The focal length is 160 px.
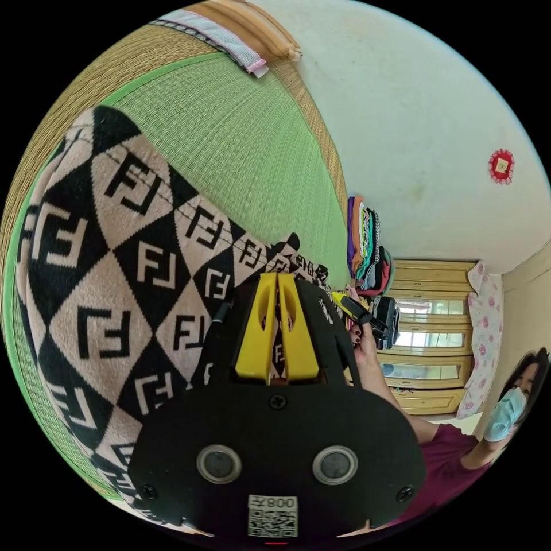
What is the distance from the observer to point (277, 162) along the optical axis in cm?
26.9

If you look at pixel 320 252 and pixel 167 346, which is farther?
pixel 320 252

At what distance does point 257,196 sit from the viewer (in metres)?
0.229

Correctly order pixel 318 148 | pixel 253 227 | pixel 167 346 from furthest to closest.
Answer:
pixel 318 148 → pixel 253 227 → pixel 167 346

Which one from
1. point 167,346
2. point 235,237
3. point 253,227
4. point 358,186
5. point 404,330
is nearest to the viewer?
point 167,346

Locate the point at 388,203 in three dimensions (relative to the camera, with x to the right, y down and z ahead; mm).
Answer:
(892, -627, 1037)

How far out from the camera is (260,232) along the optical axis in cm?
24.1

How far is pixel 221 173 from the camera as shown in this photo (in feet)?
0.541

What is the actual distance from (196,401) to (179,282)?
8.6 cm

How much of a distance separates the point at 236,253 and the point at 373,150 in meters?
1.081

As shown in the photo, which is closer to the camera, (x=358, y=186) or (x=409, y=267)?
(x=358, y=186)

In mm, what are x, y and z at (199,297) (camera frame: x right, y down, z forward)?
(-65, 13, 124)

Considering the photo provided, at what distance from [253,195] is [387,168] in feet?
3.561

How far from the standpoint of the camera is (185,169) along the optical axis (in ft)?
0.407

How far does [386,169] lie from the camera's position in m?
0.754

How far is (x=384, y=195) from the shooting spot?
3.206ft

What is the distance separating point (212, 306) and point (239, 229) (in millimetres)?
81

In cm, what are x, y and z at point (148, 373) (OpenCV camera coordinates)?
(-8.6, 6.2, 7.6)

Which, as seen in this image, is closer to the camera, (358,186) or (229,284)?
(229,284)

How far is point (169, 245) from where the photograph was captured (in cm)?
9.6

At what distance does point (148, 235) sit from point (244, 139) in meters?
0.220

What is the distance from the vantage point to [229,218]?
14.3 cm

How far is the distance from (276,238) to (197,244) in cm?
18.0
